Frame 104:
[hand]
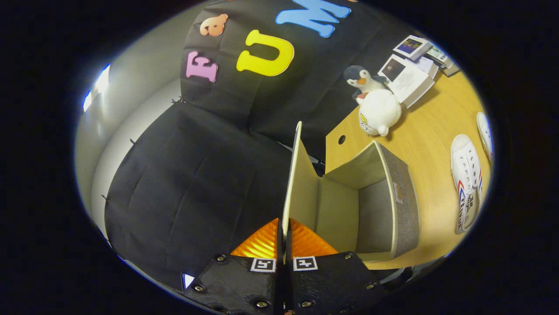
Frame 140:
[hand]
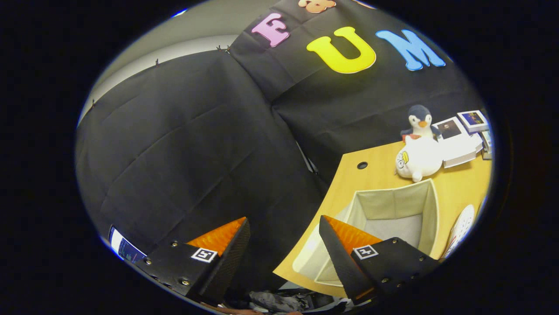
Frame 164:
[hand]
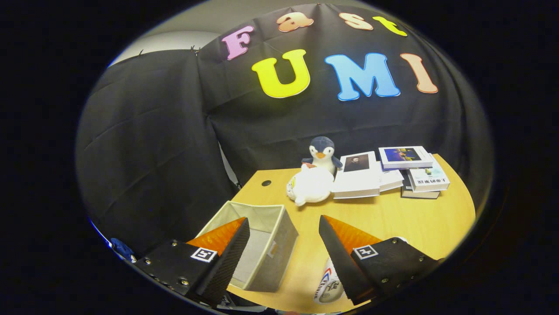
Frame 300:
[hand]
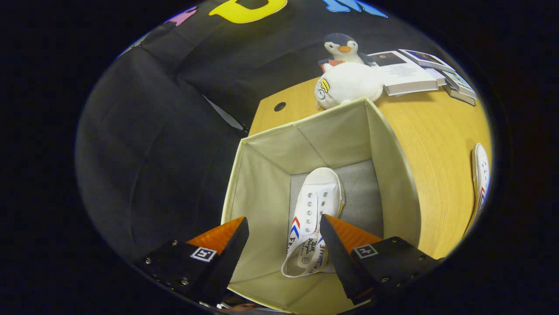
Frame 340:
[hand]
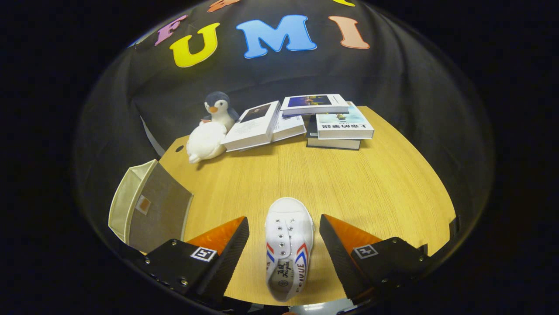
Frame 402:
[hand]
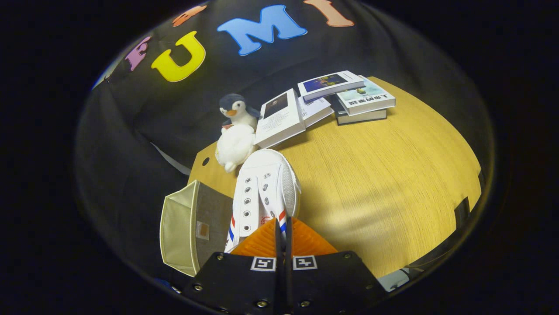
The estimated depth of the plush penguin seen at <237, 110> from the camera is 19 inches.
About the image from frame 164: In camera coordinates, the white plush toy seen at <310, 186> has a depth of 19 inches.
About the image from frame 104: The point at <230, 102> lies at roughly 35 inches from the camera.
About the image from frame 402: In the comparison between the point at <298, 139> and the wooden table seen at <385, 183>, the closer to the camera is the wooden table seen at <385, 183>.
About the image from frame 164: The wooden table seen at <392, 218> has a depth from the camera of 12 inches.
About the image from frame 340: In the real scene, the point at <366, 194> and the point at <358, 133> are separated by 8 inches, point to point.
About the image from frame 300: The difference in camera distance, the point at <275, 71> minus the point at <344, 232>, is 18 inches.
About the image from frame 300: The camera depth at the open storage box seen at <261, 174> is 10 inches.
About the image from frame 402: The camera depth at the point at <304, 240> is 4 inches.
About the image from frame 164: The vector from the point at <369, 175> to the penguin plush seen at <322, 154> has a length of 8 inches.
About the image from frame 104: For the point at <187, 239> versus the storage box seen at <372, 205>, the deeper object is the point at <187, 239>.
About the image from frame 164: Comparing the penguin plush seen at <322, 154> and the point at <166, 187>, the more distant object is the point at <166, 187>.
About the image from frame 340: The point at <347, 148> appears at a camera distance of 15 inches.
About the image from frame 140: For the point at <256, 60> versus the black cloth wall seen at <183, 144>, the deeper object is the point at <256, 60>.
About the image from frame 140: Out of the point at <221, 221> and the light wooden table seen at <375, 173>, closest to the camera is the light wooden table seen at <375, 173>.
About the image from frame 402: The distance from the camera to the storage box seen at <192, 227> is 8 inches.
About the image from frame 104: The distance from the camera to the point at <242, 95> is 32 inches.
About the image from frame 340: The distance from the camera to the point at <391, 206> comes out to 9 inches.
